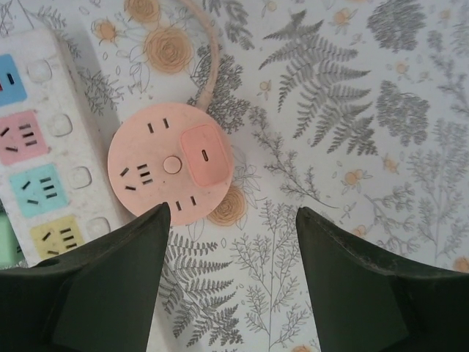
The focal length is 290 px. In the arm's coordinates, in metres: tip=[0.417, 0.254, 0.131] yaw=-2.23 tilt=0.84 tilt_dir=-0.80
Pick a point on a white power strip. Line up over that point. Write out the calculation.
White power strip: pixel (44, 147)
Spot straight below the gripper: (216, 194)
Error right in the picture ≈ -0.131 m
Error up in the picture ≈ 0.037 m
Picture right, in the arm's axes = (cos(yaw), sin(yaw)) = (cos(-2.23), sin(-2.23)) = (-0.612, -0.790)
Picture up, in the arm's axes = (-sin(yaw), cos(yaw)) = (0.790, -0.612)
Move = error right × picture right + error up × picture up = -0.131 × (-0.612, -0.790) + 0.037 × (0.790, -0.612) = (0.109, 0.081) m
Goal = tip + move = (0.417, 0.254) + (0.109, 0.081) = (0.526, 0.335) m
Distance to move = √(0.109² + 0.081²) = 0.136 m
Lined up before the move (within 0.02 m)? 0.136 ≥ 0.02, so no
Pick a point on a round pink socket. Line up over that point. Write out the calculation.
Round pink socket: pixel (150, 180)
Spot straight below the gripper: (216, 194)
Error right in the picture ≈ -0.053 m
Error up in the picture ≈ 0.011 m
Picture right, in the arm's axes = (cos(yaw), sin(yaw)) = (cos(-2.23), sin(-2.23)) = (-0.612, -0.790)
Picture up, in the arm's axes = (-sin(yaw), cos(yaw)) = (0.790, -0.612)
Move = error right × picture right + error up × picture up = -0.053 × (-0.612, -0.790) + 0.011 × (0.790, -0.612) = (0.041, 0.035) m
Goal = tip + move = (0.417, 0.254) + (0.041, 0.035) = (0.458, 0.289) m
Distance to move = √(0.041² + 0.035²) = 0.054 m
Lined up before the move (within 0.02 m)? 0.054 ≥ 0.02, so no
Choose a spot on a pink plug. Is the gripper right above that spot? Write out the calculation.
Pink plug: pixel (205, 154)
Spot straight below the gripper: (216, 194)
Error right in the picture ≈ -0.011 m
Error up in the picture ≈ 0.031 m
Picture right, in the arm's axes = (cos(yaw), sin(yaw)) = (cos(-2.23), sin(-2.23)) = (-0.612, -0.790)
Picture up, in the arm's axes = (-sin(yaw), cos(yaw)) = (0.790, -0.612)
Move = error right × picture right + error up × picture up = -0.011 × (-0.612, -0.790) + 0.031 × (0.790, -0.612) = (0.031, -0.010) m
Goal = tip + move = (0.417, 0.254) + (0.031, -0.010) = (0.448, 0.244) m
Distance to move = √(0.031² + (-0.010)²) = 0.033 m
Lined up (within 0.02 m)? 0.033 ≥ 0.02, so no
